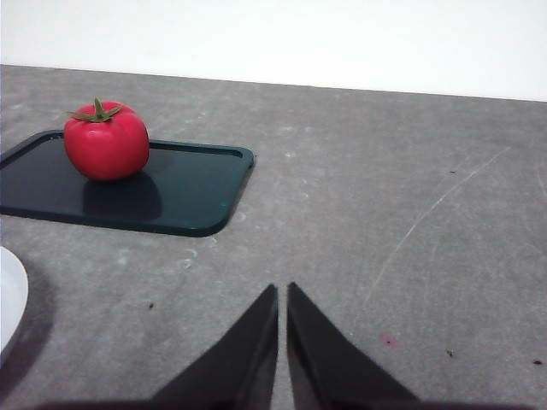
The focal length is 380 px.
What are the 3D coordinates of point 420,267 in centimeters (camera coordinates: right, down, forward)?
(11.0, 5.0, 30.5)

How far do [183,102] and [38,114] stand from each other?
0.198 metres

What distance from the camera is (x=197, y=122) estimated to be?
534 mm

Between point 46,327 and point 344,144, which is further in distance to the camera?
point 344,144

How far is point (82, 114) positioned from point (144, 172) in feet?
0.261

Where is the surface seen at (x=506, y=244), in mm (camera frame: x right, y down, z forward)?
(194, 35, 332)

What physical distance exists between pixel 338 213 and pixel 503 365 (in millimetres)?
176

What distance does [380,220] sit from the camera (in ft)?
1.167

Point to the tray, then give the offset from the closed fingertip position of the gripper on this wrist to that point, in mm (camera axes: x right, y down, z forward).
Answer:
[172, 192], offset (-106, -41, 253)

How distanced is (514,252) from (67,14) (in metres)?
0.767

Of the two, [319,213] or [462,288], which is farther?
[319,213]

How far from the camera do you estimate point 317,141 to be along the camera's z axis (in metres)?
0.495

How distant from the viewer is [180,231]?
0.328 meters

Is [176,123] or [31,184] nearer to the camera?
[31,184]

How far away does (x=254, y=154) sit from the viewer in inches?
18.16

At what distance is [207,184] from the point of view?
0.390 m

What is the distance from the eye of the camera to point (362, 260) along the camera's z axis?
30.9 cm

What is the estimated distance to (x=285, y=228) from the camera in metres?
0.342
